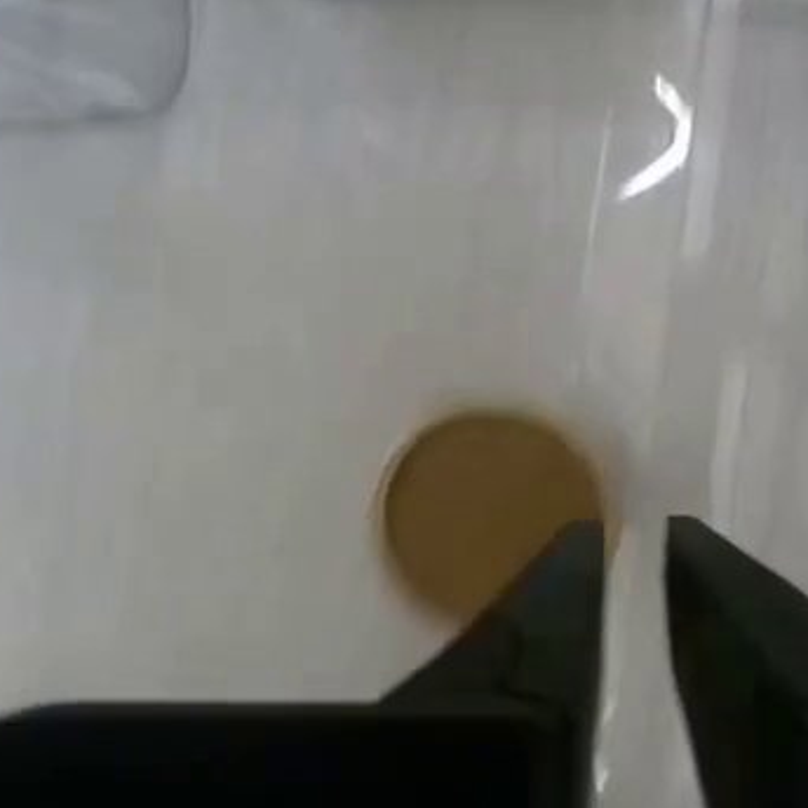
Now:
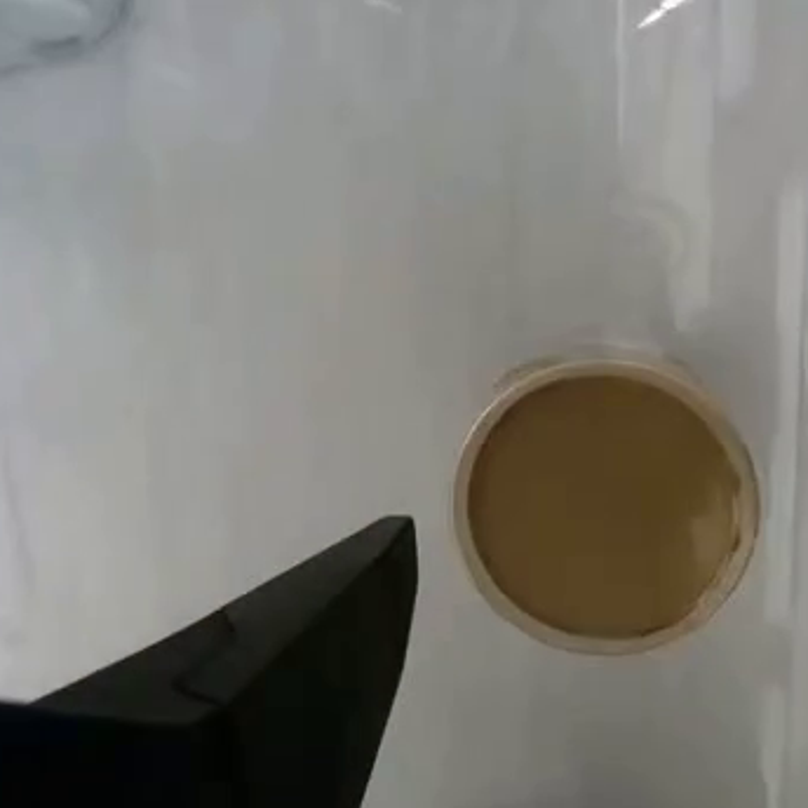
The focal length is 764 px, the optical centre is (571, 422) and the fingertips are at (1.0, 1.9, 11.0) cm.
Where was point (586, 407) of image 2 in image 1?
[500, 436]
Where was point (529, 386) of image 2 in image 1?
[457, 414]
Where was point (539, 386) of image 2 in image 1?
[464, 416]
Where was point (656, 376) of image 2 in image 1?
[565, 434]
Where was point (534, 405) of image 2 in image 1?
[455, 430]
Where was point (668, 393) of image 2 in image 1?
[570, 449]
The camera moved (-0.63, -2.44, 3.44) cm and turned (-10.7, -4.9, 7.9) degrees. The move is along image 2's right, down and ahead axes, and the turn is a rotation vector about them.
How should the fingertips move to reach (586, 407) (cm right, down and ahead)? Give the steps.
In image 1: (500, 436)
Lens distortion: small
With the camera's turn undone = (500, 436) rotated by (10.7, 4.9, -7.9) degrees = (558, 298)
Disparity in y = 298 − 407 = -109 px
Pixels from centre = 298 − 422 = -124 px
Depth = (focal length × move down − pixels from centre × move ahead) / disparity = (764 × (-2.44) − (-124) × 3.44) / (-109) = (-1864.16 − (-426.56)) / (-109) = -1437.6 / (-109) = 13.2 cm
Right of the camera = (x − centre x) × depth / focal length = (586 − 571) × 13.2 / 764 = 0.3 cm
Down from the camera = (y − centre y) × depth / focal length = (407 − 422) × 13.2 / 764 = -0.3 cm
From the fingertips = (right, down, depth) − fingertips = (0.3, -0.3, 13.2) − (1.0, 1.9, 11.0) = (-0.7, -2.2, 2.2) cm
Between the fingers? no
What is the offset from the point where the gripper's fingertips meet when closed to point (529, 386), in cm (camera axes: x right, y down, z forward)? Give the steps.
In image 1: (457, 414)
Lens distortion: small
With the camera's turn undone = (457, 414) rotated by (10.7, 4.9, -7.9) degrees = (512, 282)
Disparity in y = 282 − 386 = -104 px
Pixels from centre = 282 − 422 = -140 px
Depth = (focal length × move down − pixels from centre × move ahead) / disparity = (764 × (-2.44) − (-140) × 3.44) / (-104) = (-1864.16 − (-481.6)) / (-104) = -1382.56 / (-104) = 13.3 cm
Right of the camera = (x − centre x) × depth / focal length = (529 − 571) × 13.3 / 764 = -0.7 cm
Down from the camera = (y − centre y) × depth / focal length = (386 − 422) × 13.3 / 764 = -0.6 cm
From the fingertips = (right, down, depth) − fingertips = (-0.7, -0.6, 13.3) − (1.0, 1.9, 11.0) = (-1.7, -2.5, 2.3) cm
Between the fingers? no
